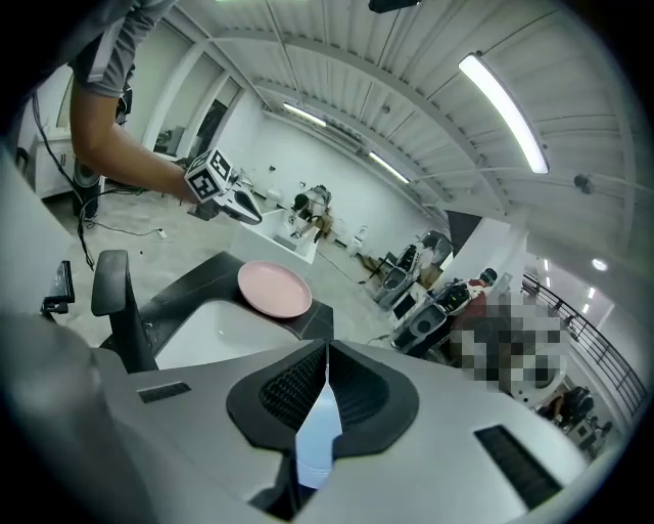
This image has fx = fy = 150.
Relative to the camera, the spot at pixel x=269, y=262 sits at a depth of 1.8 feet.
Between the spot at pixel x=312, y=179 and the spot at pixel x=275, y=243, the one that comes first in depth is the spot at pixel x=275, y=243.
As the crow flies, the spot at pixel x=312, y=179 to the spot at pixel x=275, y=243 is 12.4 feet.
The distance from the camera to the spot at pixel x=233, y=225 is 7.1 feet.
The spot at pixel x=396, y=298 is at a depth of 8.8 feet.
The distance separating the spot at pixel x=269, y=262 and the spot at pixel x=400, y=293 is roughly 8.7 feet.
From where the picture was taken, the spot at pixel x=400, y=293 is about 8.7 feet away.
